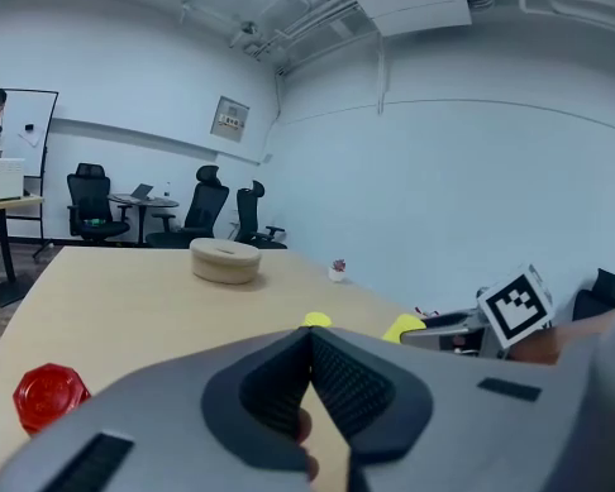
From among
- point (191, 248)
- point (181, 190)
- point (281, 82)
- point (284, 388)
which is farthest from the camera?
point (281, 82)

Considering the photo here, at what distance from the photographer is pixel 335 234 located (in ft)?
6.25

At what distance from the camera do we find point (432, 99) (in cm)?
116.3

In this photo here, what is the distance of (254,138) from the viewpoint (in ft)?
8.38

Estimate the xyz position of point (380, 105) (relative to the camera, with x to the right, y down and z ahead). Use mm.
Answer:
(694, -1319, 1472)

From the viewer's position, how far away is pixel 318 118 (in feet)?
6.61

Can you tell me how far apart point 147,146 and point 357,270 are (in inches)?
110.40

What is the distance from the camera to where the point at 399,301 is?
147.5cm

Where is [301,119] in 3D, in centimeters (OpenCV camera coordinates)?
(-7.3, -166.4, 220.5)

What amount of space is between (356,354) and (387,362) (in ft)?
0.04

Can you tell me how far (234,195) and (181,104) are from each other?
144.8cm

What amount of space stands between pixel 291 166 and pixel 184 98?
65.51 inches

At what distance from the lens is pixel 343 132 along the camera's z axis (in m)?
1.79

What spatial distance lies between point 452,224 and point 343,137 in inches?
52.67

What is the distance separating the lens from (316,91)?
2.00m

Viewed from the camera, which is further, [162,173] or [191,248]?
[162,173]

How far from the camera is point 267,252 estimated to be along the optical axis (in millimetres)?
897

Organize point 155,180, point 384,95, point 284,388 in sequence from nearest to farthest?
point 284,388 → point 384,95 → point 155,180

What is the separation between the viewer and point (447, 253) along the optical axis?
1217mm

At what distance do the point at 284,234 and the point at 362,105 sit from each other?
5.756 feet

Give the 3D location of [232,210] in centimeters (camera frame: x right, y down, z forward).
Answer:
(-114.4, -53.1, 274.5)

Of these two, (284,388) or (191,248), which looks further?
(191,248)

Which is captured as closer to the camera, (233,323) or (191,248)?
(233,323)
